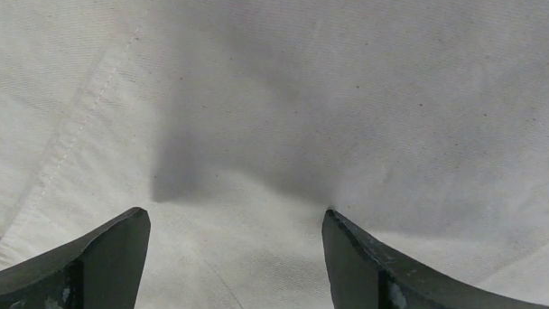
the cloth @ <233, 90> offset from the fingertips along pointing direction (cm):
1.9
